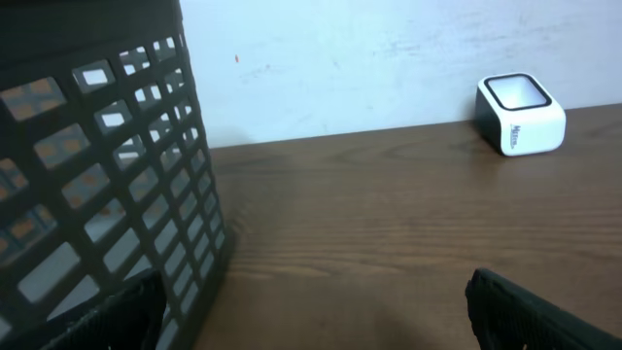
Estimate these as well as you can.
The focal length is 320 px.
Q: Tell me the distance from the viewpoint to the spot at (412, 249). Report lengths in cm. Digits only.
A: 33.9
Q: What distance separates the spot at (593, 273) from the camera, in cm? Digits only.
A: 28.0
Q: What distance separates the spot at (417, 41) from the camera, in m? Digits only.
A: 0.531
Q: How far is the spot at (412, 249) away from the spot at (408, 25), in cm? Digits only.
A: 37.7
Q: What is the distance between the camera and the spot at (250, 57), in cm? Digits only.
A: 56.8
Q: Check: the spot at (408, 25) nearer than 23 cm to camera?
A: no
